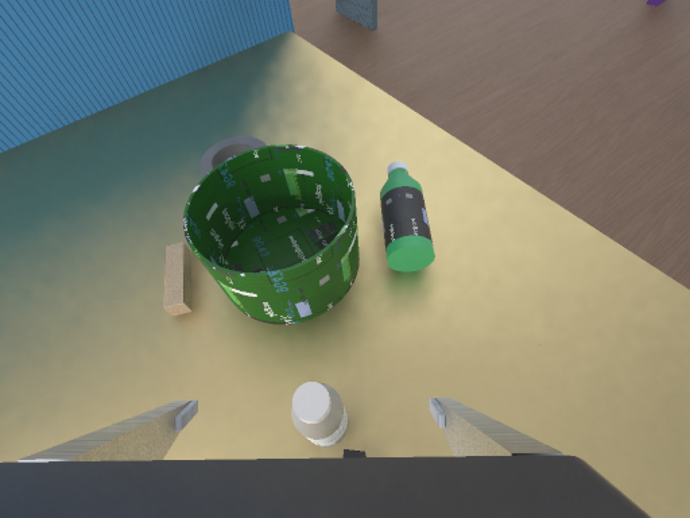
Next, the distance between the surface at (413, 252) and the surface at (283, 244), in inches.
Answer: 7 inches
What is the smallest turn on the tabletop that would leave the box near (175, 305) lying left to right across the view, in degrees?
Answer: 75 degrees
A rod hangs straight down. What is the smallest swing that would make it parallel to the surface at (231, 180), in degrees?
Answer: 0 degrees
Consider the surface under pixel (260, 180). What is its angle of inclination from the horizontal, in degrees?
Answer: 90 degrees
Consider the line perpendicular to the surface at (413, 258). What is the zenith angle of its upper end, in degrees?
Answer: 90 degrees
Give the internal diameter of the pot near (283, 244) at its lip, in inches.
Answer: 7 inches
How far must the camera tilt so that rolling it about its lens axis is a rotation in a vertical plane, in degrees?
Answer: 56 degrees
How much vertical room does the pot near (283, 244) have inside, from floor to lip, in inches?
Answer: 5 inches
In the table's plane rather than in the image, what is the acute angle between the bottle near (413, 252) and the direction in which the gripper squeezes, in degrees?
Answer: 89 degrees
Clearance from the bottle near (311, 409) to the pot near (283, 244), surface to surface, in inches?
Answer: 4 inches
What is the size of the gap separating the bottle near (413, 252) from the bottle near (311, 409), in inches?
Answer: 7 inches
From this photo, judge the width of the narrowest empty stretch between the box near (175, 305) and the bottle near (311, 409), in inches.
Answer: 8 inches
